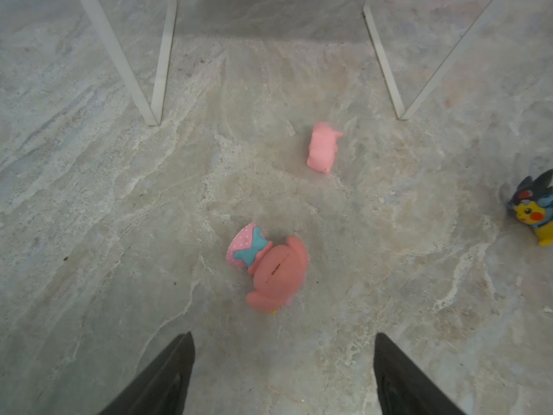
how far point <219, 386> from point <299, 332>
Measure in meters.
Roughly 0.068 m in a straight line.

how far is point <318, 368> from point <419, 254> in real life
Measure in meters.
That's roughly 0.133 m.

How far into the scene is point <148, 171>, counting from the camera in meters?
Looks like 0.228 m.

What's the camera depth reading for point <419, 254> in meters?
0.216 m.

From the camera, how far is point <219, 386> in meters?
It's 0.168 m away.

Which has more distance from the camera: point <176, 40> or point <179, 299>?
Point <176, 40> sits farther back.

How far into the scene is point <299, 332>, counting from the camera in meters?
0.185 m.

